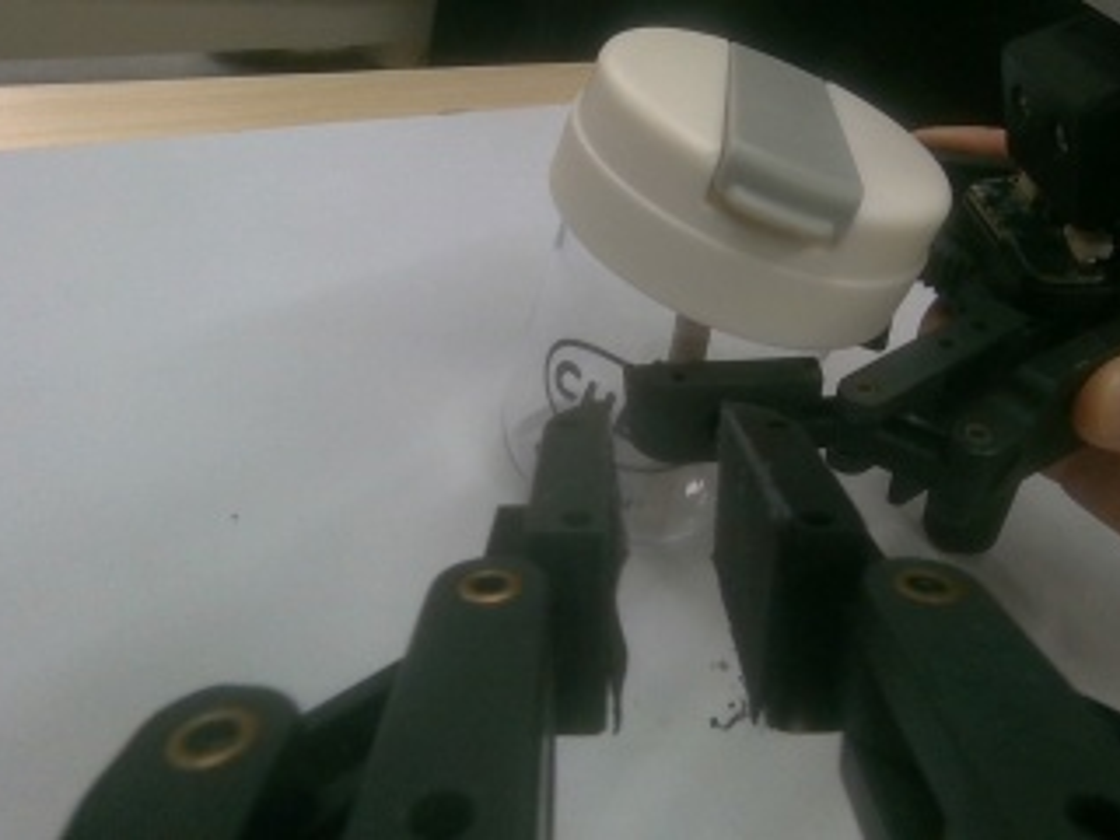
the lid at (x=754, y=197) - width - 0.074 m
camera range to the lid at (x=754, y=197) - 0.128 m
